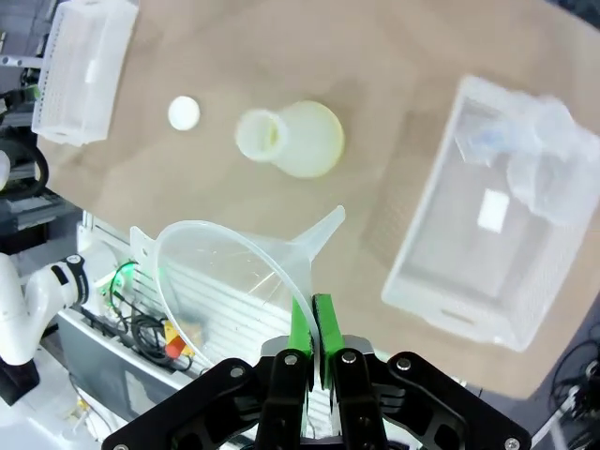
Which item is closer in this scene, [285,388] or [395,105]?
[285,388]

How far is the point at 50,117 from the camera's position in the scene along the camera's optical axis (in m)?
0.568

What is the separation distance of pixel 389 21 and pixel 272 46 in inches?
6.77

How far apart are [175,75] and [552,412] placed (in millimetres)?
2112

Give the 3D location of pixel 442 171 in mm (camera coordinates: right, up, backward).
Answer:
(187, 81, -415)

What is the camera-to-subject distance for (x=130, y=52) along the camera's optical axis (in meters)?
0.510

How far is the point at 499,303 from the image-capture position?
425 mm

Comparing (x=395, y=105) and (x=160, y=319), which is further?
(x=160, y=319)

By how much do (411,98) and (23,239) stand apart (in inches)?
98.62

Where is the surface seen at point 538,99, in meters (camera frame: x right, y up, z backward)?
(0.321, 0.179, -0.353)

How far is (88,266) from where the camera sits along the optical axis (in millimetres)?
718

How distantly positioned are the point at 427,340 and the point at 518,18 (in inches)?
19.54

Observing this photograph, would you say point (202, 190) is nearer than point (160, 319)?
Yes

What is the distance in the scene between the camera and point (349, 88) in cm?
42.7

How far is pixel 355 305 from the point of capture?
49.2 centimetres

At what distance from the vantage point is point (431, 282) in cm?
45.1

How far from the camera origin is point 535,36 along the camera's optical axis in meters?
0.331
